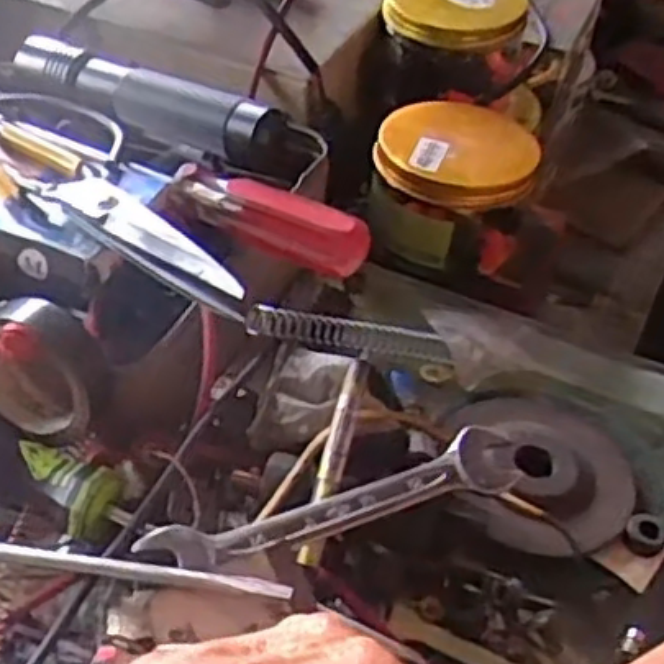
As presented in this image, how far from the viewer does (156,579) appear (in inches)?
12.32

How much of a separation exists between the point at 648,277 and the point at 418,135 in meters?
0.298

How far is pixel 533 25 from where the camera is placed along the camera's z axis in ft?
2.061

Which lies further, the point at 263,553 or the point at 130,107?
the point at 130,107

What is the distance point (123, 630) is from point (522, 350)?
246 millimetres

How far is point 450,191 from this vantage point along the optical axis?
48.7 centimetres

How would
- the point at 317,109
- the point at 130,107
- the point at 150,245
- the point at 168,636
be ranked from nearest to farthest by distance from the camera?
1. the point at 168,636
2. the point at 150,245
3. the point at 130,107
4. the point at 317,109

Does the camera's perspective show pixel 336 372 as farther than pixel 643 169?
No

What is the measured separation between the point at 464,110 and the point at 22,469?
0.315 meters

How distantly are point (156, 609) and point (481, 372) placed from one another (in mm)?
209

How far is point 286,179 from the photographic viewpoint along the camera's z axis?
19.79 inches

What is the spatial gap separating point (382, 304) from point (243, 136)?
0.404 ft

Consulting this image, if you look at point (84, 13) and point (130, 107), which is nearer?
point (130, 107)

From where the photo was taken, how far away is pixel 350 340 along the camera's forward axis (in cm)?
43.2

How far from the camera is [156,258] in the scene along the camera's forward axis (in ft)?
1.201

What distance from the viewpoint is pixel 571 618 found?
1.234 ft

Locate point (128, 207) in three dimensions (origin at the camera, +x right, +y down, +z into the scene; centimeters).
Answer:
(-8.4, -5.1, 38.8)

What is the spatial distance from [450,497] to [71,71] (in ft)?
0.957

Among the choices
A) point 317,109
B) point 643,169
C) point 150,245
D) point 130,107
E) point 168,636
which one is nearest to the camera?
point 168,636

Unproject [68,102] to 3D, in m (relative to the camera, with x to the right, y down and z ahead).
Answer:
(-0.134, -0.117, 0.478)

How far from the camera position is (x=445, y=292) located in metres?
0.511

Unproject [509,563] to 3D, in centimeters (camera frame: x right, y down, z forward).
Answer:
(7.0, 9.2, 38.5)

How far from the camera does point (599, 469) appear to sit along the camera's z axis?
0.422 m
